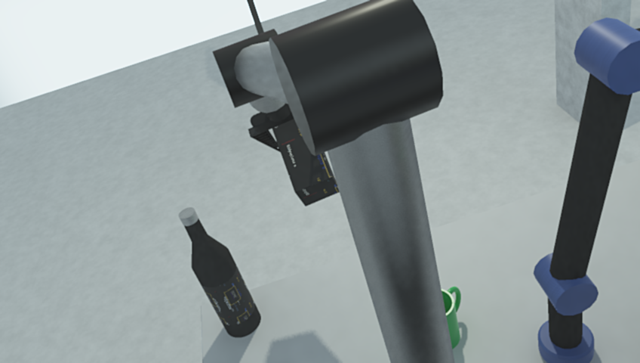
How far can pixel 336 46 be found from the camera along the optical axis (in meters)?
0.36

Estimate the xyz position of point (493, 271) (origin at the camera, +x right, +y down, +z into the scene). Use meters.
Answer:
(0.337, 0.175, 1.119)

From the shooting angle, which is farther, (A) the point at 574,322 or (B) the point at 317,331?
(B) the point at 317,331

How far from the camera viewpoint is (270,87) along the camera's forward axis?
54.8cm

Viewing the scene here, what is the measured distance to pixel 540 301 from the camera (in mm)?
1038

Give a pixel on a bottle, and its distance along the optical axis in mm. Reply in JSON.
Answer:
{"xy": [220, 279], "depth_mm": 1060}

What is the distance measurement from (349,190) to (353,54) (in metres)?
0.12

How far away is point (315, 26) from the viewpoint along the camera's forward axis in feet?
1.22

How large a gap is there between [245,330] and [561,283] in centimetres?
60.6

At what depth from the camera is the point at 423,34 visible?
1.185 ft

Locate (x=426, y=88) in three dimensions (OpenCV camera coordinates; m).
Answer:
(0.069, -0.060, 0.374)

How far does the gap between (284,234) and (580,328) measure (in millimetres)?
1991

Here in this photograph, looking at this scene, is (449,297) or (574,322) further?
(449,297)

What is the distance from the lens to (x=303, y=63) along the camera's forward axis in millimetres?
355

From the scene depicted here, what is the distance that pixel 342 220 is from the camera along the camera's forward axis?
2768 millimetres

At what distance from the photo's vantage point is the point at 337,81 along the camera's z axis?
355 millimetres

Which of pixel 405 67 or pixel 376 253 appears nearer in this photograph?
pixel 405 67

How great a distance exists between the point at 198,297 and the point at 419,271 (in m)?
2.26
